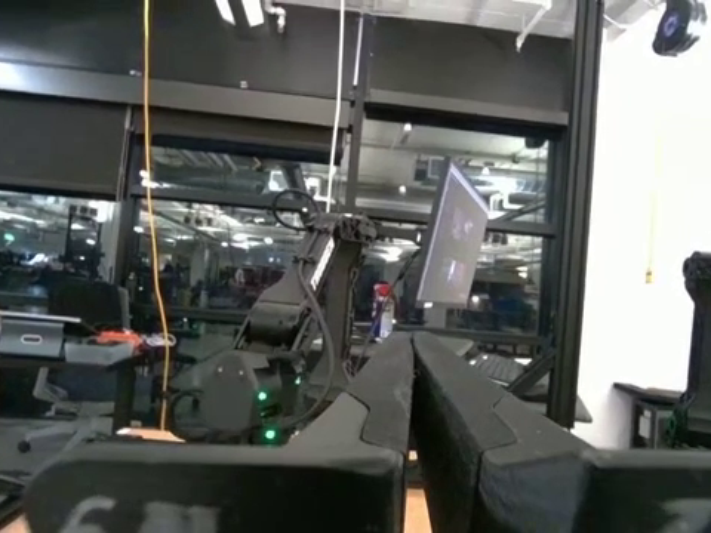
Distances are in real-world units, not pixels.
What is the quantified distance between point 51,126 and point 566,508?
3.926 meters

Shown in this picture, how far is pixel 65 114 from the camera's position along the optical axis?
10.632 feet

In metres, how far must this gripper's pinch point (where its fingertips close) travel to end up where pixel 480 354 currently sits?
1.589

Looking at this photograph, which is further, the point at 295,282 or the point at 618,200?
the point at 618,200

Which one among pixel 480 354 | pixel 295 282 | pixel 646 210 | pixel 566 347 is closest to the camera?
pixel 295 282

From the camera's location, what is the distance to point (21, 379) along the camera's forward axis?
3250 mm

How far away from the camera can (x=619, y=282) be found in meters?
3.003

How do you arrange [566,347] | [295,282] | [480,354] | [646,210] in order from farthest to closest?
[646,210], [480,354], [566,347], [295,282]

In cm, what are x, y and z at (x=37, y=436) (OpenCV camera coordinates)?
(-188.1, 100.5, 282.5)

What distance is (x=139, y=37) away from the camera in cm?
322.4

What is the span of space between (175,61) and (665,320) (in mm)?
3610

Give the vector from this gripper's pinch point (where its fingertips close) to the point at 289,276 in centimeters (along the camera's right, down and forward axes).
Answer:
(-9.9, -0.7, 52.7)

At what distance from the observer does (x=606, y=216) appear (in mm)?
3032

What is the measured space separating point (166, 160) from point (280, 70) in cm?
105.0

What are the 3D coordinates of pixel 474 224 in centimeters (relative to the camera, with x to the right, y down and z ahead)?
(37.0, -13.1, 148.1)

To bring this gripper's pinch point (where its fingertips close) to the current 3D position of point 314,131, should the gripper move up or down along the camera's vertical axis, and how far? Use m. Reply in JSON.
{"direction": "up", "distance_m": 0.967}

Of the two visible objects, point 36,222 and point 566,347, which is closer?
point 566,347

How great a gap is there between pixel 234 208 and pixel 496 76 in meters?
2.133

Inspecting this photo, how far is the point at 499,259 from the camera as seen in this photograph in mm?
3415

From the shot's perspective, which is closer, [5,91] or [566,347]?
[566,347]

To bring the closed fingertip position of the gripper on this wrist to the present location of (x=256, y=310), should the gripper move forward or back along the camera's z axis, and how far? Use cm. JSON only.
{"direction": "forward", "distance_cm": 47.1}

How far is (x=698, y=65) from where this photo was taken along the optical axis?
9.745 ft

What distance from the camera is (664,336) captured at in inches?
116.07

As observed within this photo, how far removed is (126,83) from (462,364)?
3692 millimetres

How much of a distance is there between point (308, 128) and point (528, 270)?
6.061 ft

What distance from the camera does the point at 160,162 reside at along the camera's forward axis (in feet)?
11.429

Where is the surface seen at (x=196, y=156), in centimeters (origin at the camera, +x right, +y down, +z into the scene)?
(-115.8, -80.2, 350.2)
